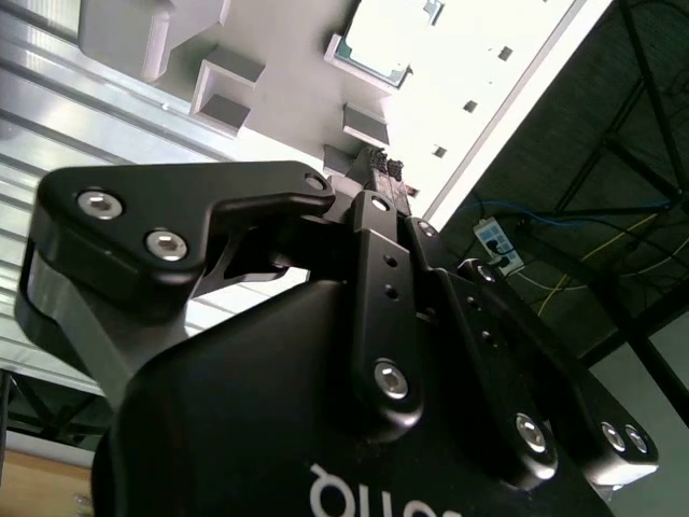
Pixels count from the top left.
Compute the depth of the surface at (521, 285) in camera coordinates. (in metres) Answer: The depth is 1.470 metres.
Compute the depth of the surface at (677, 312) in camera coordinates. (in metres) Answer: The depth is 1.072 metres.
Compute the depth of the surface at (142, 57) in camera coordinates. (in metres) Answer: The depth is 0.157 metres.
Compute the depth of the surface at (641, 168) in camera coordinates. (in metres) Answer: The depth is 1.050 metres.
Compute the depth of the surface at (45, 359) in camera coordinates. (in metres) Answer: The depth is 0.480 metres.
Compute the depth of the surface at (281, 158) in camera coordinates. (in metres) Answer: The depth is 0.335 metres.
